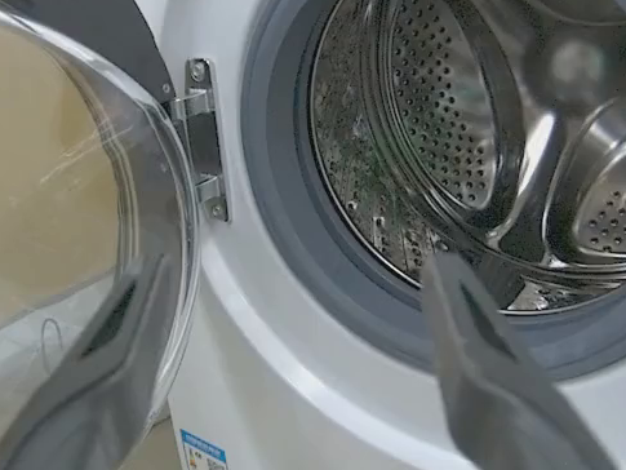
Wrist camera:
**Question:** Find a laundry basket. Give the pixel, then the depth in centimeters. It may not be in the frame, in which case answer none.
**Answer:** none

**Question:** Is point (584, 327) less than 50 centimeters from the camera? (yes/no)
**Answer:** yes

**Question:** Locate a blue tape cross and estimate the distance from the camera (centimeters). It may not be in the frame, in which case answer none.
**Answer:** none

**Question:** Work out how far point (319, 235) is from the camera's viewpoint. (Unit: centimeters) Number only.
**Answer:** 55.0

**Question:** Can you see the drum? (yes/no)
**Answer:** yes

